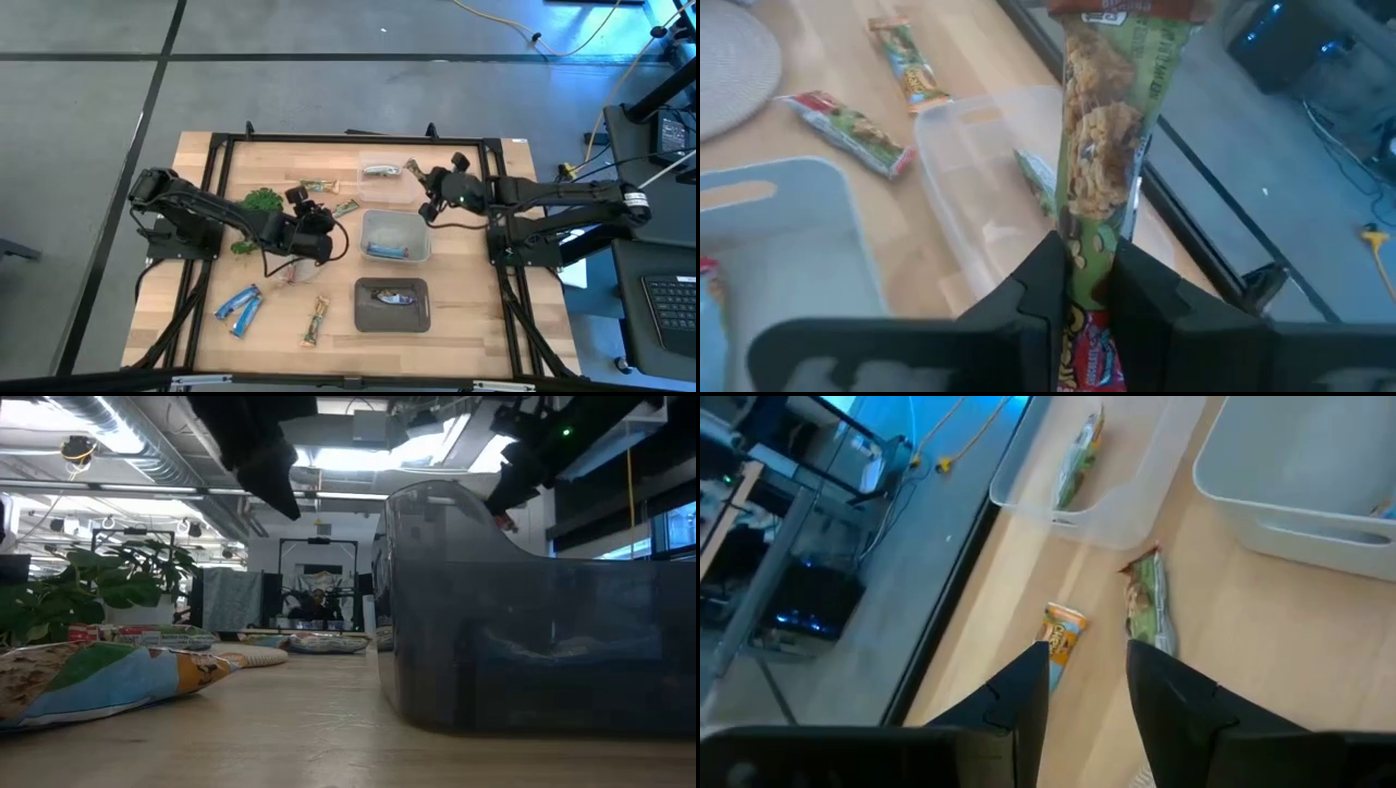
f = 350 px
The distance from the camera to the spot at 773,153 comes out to 11.6 inches.
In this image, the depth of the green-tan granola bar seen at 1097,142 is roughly 3.2 inches.
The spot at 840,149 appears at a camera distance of 12.4 inches.
